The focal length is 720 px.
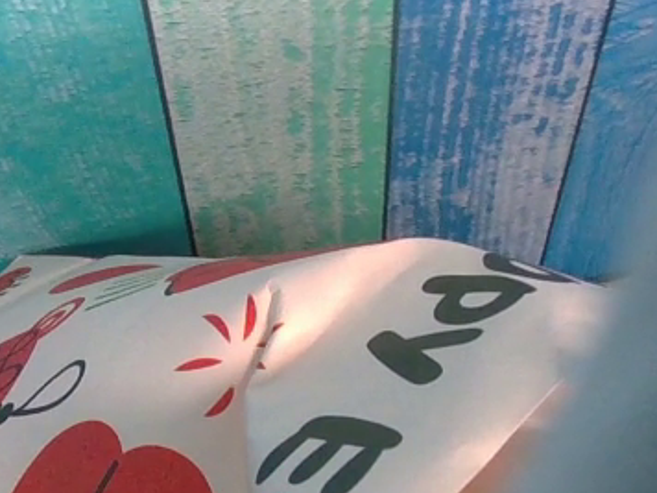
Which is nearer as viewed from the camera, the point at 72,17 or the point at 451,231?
the point at 72,17

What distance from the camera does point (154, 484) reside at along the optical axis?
11.6cm

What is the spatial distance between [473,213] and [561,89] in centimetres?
7.1

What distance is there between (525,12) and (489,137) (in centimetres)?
5.9

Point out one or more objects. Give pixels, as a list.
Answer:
- paper bag [83, 484]

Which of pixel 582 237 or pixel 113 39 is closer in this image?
pixel 113 39

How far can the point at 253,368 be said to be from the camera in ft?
0.42

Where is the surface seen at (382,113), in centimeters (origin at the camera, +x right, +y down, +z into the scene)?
(2.3, -5.7, 32.2)

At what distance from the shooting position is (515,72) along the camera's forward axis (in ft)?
1.08

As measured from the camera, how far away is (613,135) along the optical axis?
373 millimetres

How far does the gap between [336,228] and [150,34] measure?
13.3cm

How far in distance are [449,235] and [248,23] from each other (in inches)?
6.41

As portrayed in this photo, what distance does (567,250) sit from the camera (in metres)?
0.42

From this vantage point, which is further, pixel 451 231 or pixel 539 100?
pixel 451 231

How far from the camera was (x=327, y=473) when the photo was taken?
0.09 m

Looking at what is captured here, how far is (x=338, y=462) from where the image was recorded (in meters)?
0.09

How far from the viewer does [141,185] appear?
1.009 feet

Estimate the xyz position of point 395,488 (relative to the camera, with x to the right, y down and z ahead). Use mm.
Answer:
(8, 29, 87)
